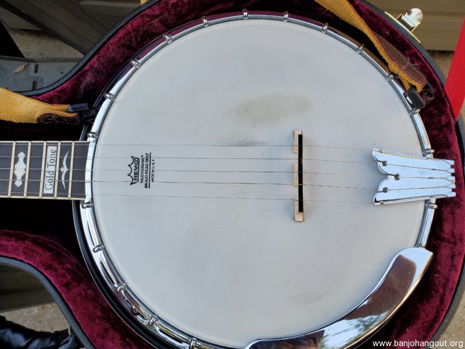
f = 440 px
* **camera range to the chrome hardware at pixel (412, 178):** 14.5in
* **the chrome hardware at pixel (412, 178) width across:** 1.5in
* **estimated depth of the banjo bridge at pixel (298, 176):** 14.5in
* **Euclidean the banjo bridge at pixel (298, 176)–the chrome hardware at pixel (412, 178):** 3.8in
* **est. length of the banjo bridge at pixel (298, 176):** 3.0in
